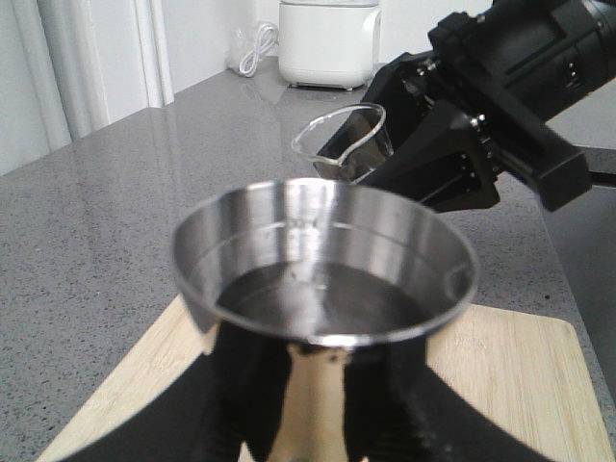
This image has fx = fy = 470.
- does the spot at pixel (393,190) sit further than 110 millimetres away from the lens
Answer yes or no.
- yes
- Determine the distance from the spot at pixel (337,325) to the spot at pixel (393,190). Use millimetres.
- 125 millimetres
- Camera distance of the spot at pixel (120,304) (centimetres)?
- 37.1 centimetres
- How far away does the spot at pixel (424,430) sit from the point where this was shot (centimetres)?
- 6.6 centimetres
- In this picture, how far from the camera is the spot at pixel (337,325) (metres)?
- 0.106 metres
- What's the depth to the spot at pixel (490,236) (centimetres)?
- 47.8 centimetres
